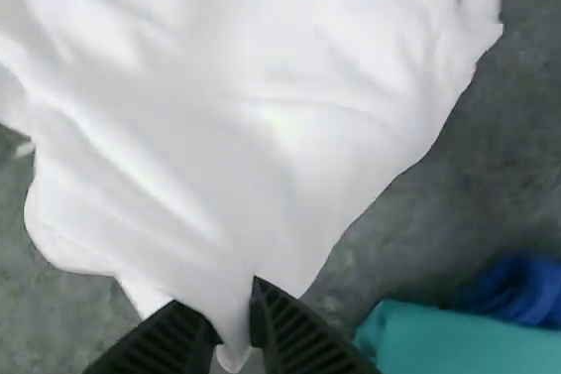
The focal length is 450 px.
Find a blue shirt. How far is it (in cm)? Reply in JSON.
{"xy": [527, 289], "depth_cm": 21.1}
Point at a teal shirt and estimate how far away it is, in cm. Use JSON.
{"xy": [443, 364], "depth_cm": 22.1}
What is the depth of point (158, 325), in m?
0.10
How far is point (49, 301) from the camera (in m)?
0.24
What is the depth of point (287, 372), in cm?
9.5
